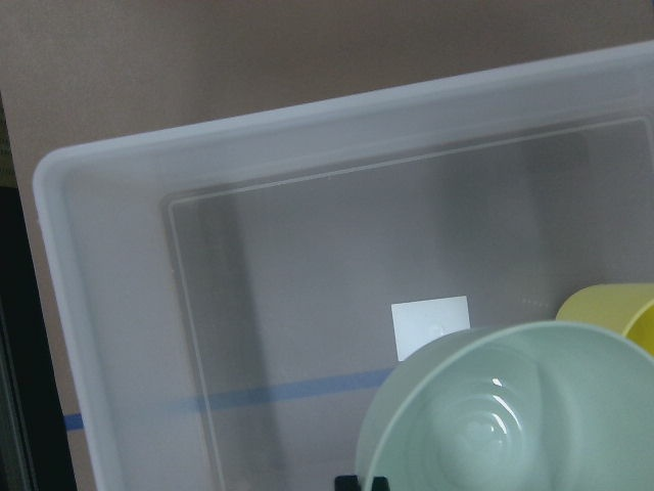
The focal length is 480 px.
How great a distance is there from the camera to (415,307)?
0.935 feet

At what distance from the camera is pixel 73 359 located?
0.19m

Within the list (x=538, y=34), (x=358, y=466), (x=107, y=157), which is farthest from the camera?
(x=538, y=34)

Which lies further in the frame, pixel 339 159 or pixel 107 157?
pixel 339 159

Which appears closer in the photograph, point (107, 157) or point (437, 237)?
point (107, 157)

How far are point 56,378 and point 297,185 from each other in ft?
0.63

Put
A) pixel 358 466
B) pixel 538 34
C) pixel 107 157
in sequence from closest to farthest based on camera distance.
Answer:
pixel 358 466
pixel 107 157
pixel 538 34

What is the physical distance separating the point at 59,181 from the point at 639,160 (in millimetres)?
304

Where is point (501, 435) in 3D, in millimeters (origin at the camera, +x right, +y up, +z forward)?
(78, -84, 212)

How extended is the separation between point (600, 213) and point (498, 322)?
0.09 m

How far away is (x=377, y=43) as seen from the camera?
0.918ft

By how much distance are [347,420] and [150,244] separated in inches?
6.22

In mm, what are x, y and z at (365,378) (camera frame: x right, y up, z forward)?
(23, -79, 288)

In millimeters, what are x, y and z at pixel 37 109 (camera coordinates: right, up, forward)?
(-176, 84, 287)

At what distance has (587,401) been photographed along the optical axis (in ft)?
0.66

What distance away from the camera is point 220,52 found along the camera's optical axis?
0.928 ft

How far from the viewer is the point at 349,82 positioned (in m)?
0.28

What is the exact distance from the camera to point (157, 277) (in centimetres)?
28.0

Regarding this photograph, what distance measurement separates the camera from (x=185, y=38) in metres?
0.28

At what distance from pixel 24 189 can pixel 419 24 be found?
258mm

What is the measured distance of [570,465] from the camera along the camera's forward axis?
0.20 meters

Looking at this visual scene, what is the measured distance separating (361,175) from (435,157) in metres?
0.04
